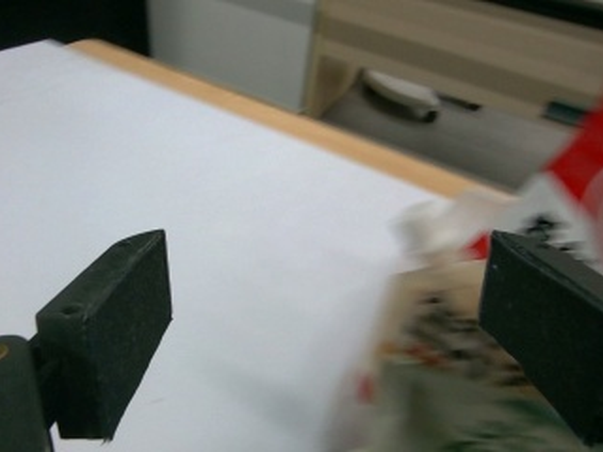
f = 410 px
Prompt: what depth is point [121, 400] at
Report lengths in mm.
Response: 73 millimeters.

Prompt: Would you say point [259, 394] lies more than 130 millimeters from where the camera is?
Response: Yep.

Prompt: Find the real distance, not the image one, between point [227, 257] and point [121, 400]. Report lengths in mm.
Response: 278 millimeters.

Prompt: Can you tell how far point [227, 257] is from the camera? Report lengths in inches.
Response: 13.8 inches.

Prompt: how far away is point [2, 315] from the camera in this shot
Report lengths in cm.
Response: 27.7 centimeters.

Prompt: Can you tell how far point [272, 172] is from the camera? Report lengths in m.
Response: 0.448 meters.

